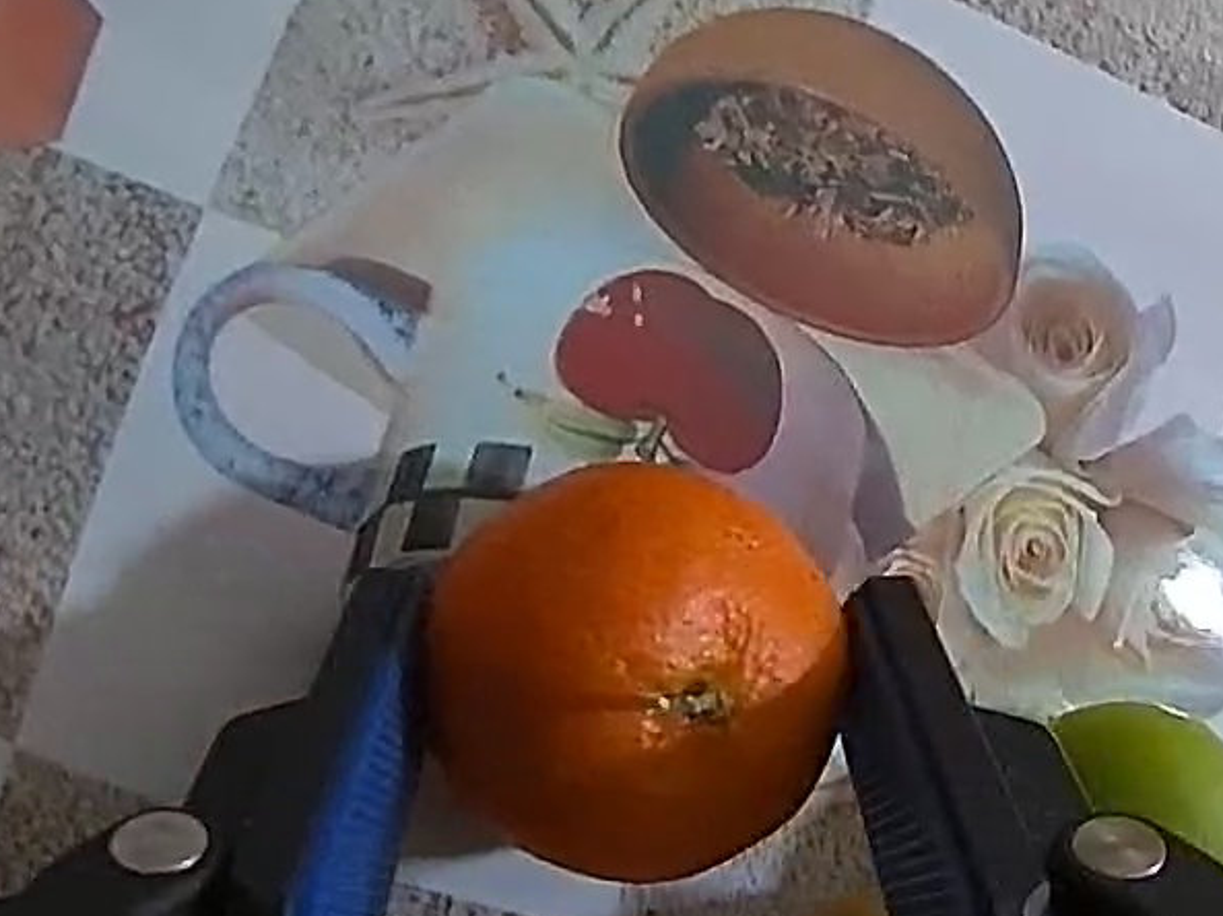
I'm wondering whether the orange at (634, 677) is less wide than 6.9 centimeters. yes
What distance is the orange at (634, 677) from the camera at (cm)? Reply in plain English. Somewhere near 9.9 centimeters.
